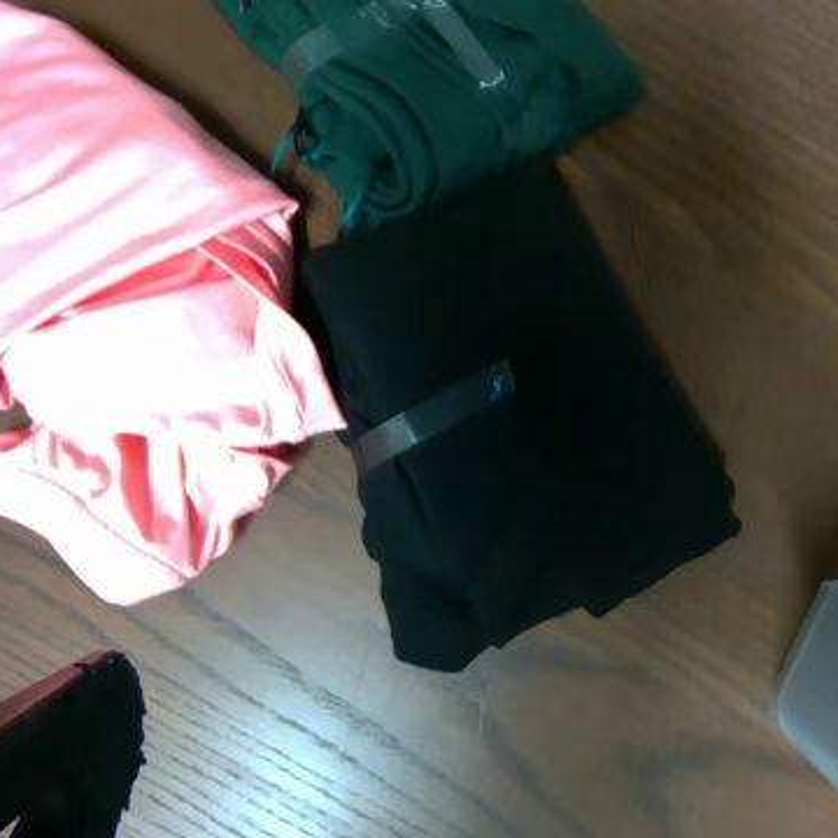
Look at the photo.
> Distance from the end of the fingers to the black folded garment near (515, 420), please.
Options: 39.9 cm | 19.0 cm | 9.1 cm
19.0 cm
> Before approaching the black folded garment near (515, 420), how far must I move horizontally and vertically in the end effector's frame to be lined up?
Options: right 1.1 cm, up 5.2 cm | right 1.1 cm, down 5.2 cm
right 1.1 cm, down 5.2 cm
